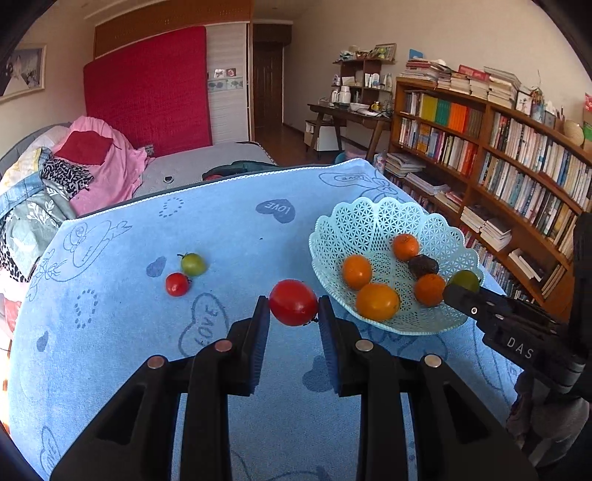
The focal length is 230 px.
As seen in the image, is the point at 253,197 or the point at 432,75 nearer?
the point at 253,197

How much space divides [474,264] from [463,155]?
4.355 ft

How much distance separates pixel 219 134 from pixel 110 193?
224.7 cm

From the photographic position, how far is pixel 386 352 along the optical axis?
7.2cm

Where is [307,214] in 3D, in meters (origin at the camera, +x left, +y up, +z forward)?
(-0.022, 0.049, 0.372)

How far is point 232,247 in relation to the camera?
310mm

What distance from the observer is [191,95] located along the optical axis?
2163 mm

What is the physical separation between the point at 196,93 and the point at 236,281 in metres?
2.92

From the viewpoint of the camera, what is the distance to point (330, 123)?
8.315ft

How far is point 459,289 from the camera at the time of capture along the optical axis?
146 mm

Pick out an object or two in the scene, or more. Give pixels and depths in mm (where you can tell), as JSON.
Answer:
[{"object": "basket", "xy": [370, 222], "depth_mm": 315}, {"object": "bookshelf", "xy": [500, 155]}]

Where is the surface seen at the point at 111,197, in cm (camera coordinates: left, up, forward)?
(104.4, 26.9, 97.3)

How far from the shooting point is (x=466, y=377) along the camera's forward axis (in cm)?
15.7

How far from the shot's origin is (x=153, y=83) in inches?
73.50

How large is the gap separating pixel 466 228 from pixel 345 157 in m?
1.46

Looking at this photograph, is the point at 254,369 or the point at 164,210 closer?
the point at 254,369

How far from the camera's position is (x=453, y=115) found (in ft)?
3.36

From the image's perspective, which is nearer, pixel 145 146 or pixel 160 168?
pixel 160 168
